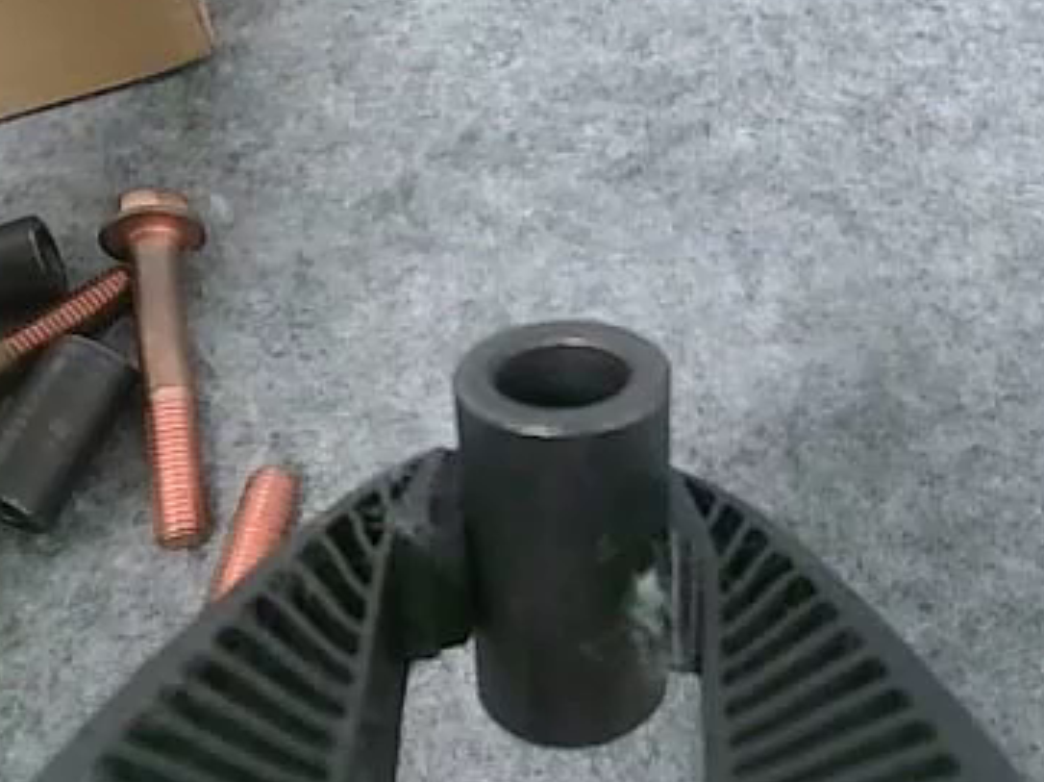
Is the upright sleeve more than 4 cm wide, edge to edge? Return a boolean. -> False
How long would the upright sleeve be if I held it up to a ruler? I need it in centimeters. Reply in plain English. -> About 4.2 cm, I think.
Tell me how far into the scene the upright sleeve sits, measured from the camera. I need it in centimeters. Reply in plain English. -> Estimated at 11.3 cm.
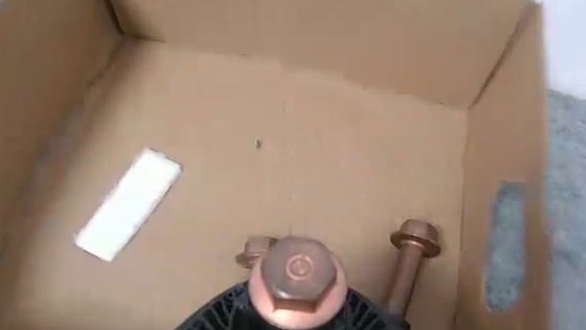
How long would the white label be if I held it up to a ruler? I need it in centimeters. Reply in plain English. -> About 5.2 cm, I think.
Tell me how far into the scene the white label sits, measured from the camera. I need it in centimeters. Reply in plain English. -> Estimated at 19.6 cm.
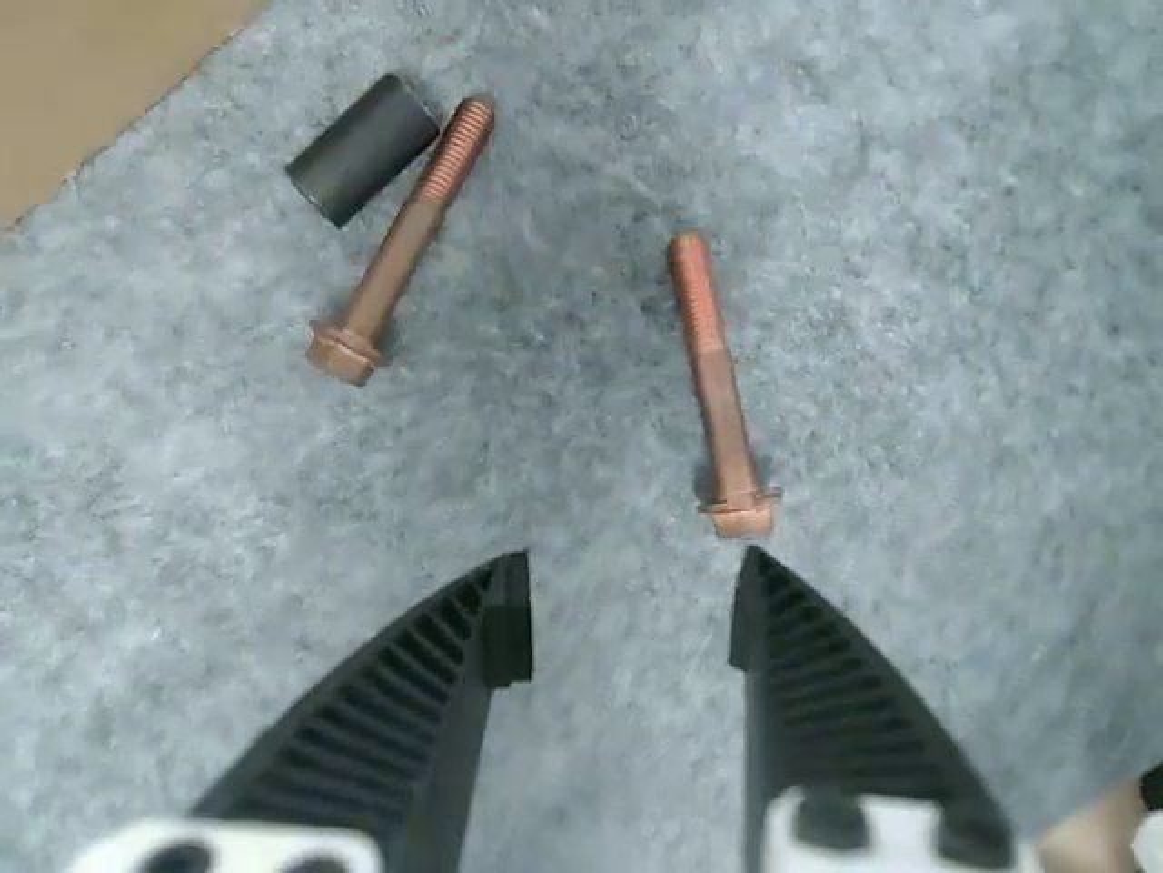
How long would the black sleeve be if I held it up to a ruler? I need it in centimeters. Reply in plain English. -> About 3.4 cm, I think.
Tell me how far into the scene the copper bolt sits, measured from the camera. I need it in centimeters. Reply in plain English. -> Estimated at 20.1 cm.
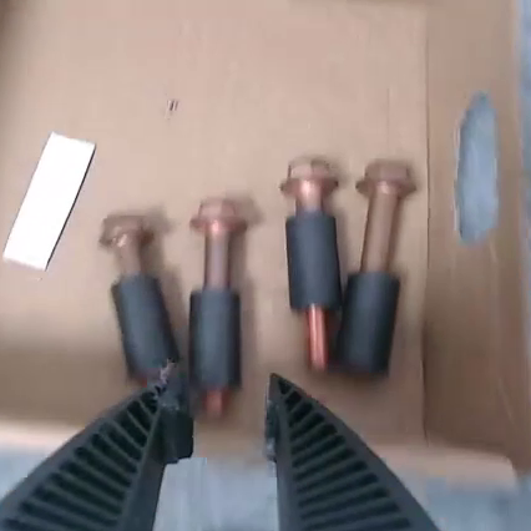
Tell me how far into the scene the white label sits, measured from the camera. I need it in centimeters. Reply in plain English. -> Estimated at 21.4 cm.
